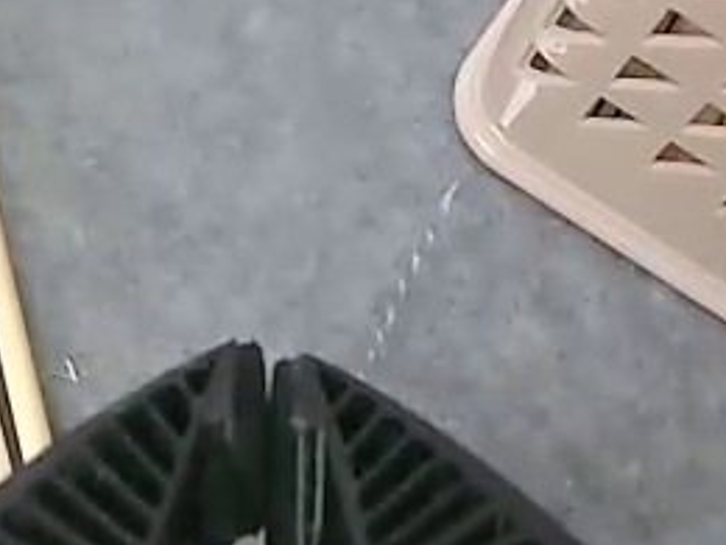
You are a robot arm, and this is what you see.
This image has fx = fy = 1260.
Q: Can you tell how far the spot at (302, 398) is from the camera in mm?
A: I'd estimate 124 mm.
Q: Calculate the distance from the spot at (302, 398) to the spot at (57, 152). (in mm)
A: About 142 mm apart.
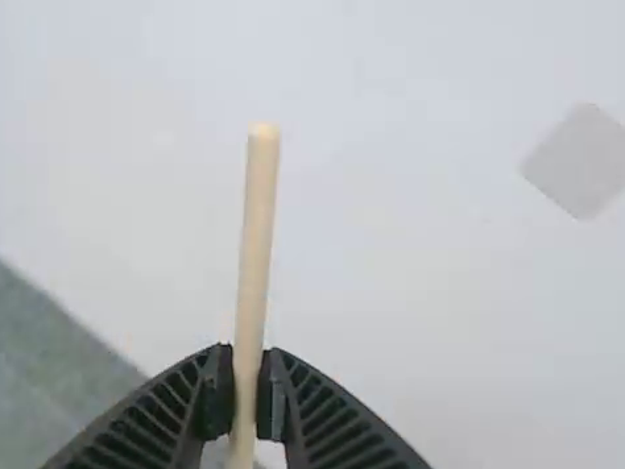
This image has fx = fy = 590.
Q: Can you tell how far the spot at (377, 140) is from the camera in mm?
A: I'd estimate 426 mm.
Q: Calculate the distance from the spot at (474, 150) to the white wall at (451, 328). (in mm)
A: About 134 mm apart.
